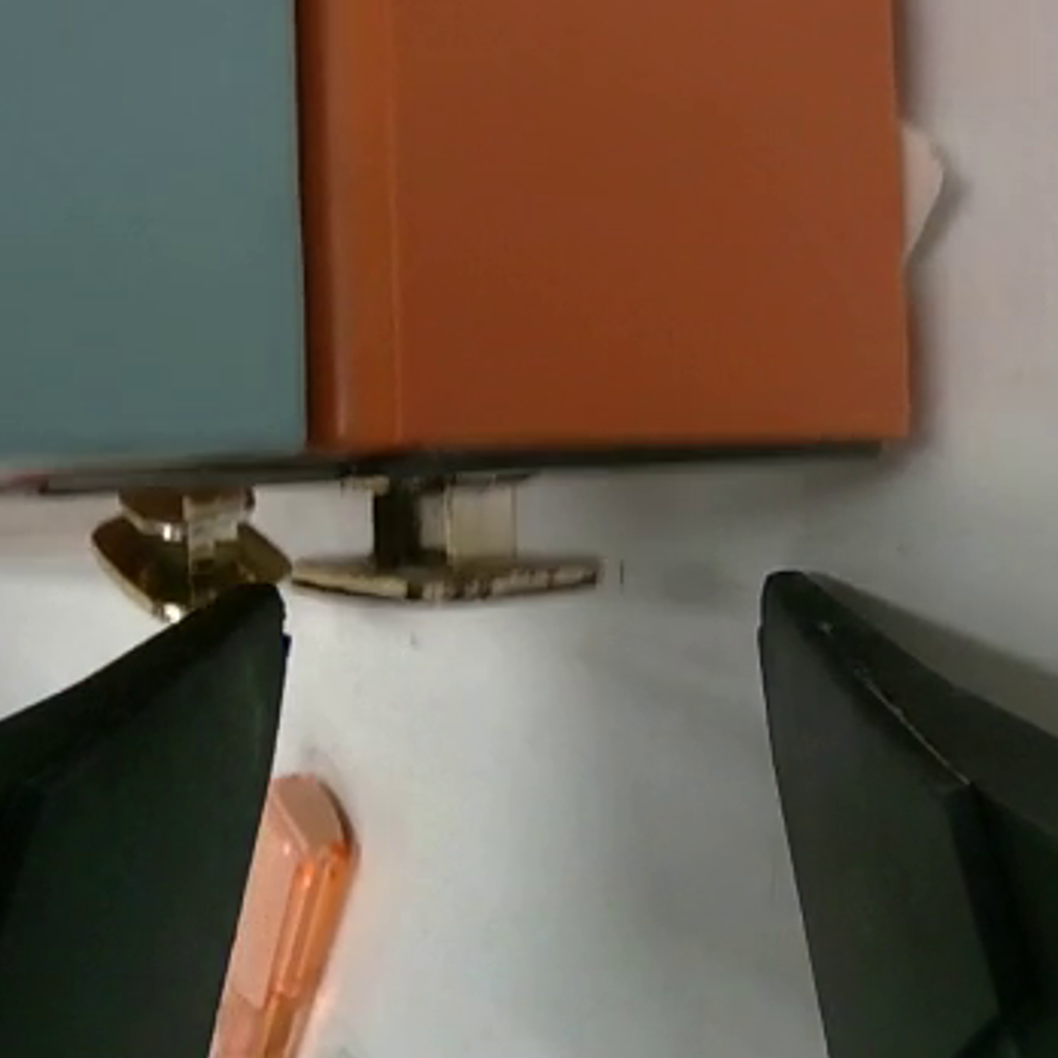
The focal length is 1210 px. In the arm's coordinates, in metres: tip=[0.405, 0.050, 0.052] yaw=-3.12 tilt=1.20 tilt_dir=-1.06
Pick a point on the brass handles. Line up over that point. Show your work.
Brass handles: at (439, 576)
Spot straight below the gripper: (682, 595)
Offset right in the picture ≈ -0.003 m
Offset up in the picture ≈ 0.003 m
Picture right, in the arm's axes = (cos(yaw), sin(yaw)) = (cos(-3.12), sin(-3.12)) = (-1.000, -0.022)
Picture up, in the arm's axes = (-sin(yaw), cos(yaw)) = (0.022, -1.000)
Move = offset right * picture right + offset up * picture up = -0.003 * (-1.000, -0.022) + 0.003 * (0.022, -1.000) = (0.003, -0.003) m
Goal = tip + move = (0.405, 0.050) + (0.003, -0.003) = (0.408, 0.047) m
Distance to move = sqrt(0.003^2 + (-0.003)^2) = 0.004 m
Lined up to begin with (within 0.02 m)? 0.004 < 0.02, so yes
